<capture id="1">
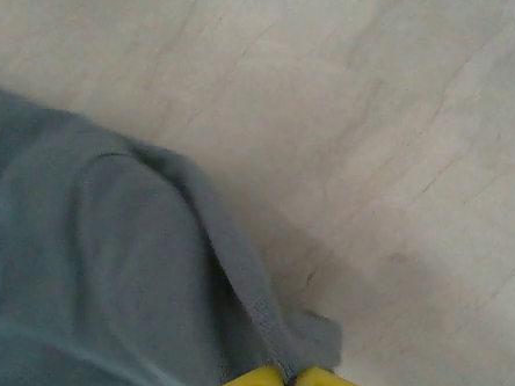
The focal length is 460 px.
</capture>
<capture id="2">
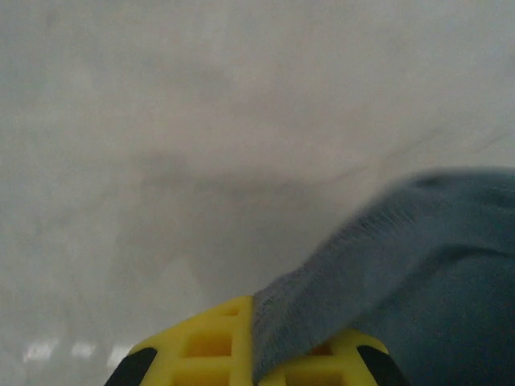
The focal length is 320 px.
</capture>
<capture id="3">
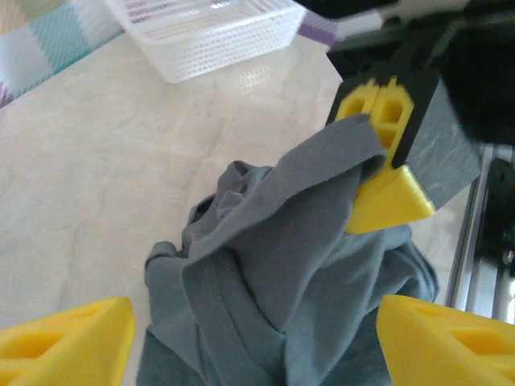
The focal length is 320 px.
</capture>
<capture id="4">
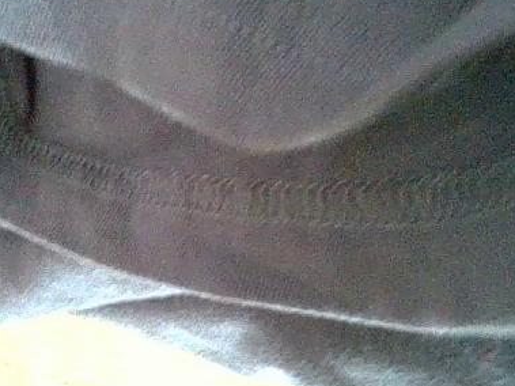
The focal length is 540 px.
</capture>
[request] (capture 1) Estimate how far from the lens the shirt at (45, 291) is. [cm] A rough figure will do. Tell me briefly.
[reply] Somewhere near 30 centimeters.
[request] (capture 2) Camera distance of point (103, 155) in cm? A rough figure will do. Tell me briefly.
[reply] Roughly 18 centimeters.
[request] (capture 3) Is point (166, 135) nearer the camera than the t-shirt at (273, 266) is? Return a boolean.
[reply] False
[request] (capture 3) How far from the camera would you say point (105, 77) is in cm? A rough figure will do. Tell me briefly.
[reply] Estimated at 56 centimeters.
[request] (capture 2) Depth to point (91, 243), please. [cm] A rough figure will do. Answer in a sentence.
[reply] I'd estimate 18 centimeters.
